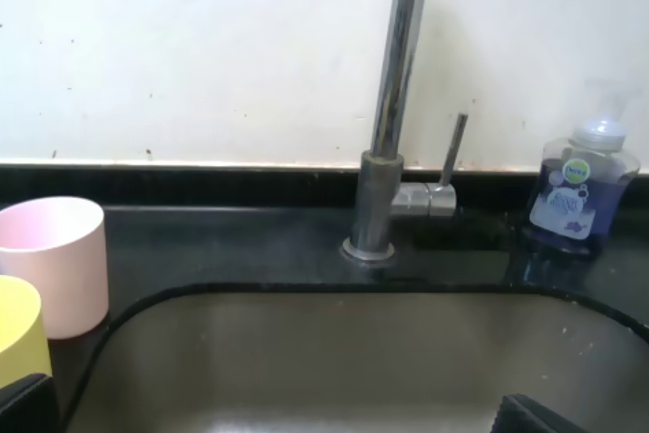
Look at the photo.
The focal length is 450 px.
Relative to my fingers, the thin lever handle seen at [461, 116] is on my right.
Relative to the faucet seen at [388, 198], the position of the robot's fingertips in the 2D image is lower.
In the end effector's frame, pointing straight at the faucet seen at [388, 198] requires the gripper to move down.
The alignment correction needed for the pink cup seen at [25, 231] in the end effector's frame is 0.18m to the left and 0.06m down.
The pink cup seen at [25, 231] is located 0.28m from the end effector's fingertips.
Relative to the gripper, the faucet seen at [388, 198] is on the right.
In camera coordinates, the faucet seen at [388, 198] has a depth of 0.40m.
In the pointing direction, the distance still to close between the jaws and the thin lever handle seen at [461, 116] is 0.32m.
